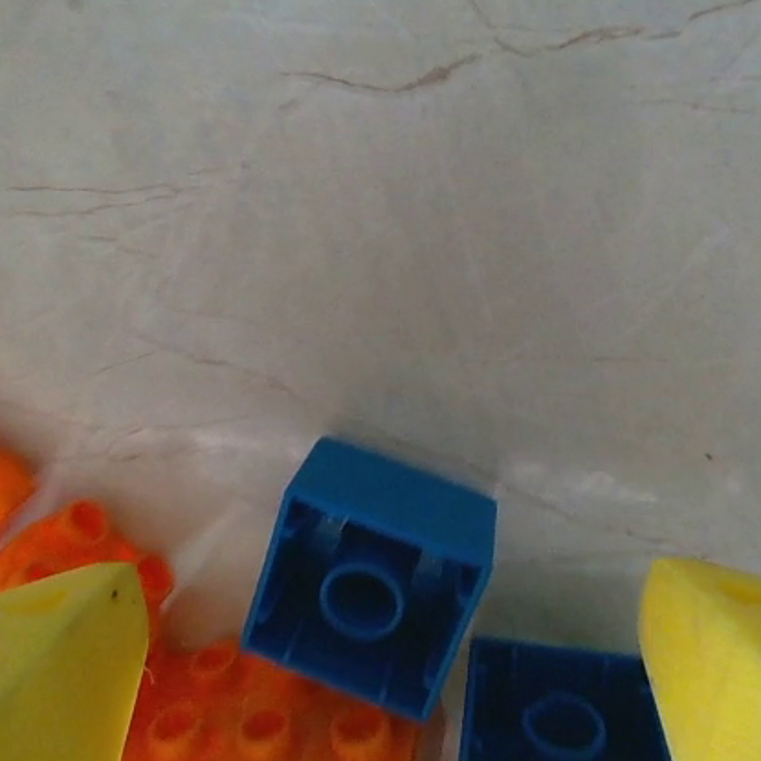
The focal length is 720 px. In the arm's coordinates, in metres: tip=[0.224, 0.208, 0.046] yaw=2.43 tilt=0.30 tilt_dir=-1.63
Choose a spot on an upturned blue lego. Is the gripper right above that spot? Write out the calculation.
Upturned blue lego: pixel (374, 571)
Going straight down, the gripper lands at: (405, 546)
Gap right in the picture ~ -0.004 m
Gap up in the picture ~ -0.003 m
Picture right, in the arm's axes = (cos(yaw), sin(yaw)) = (cos(2.43), sin(2.43)) = (-0.757, 0.653)
Picture up, in the arm's axes = (-sin(yaw), cos(yaw)) = (-0.653, -0.757)
Move = gap right * picture right + gap up * picture up = -0.004 * (-0.757, 0.653) + (-0.003) * (-0.653, -0.757) = (0.005, 0.000) m
Goal = tip + move = (0.224, 0.208) + (0.005, 0.000) = (0.229, 0.208) m
Distance to move = sqrt(0.005**2 + 0.000**2) = 0.005 m
Lined up (within 0.02 m)? 0.005 < 0.02, so yes
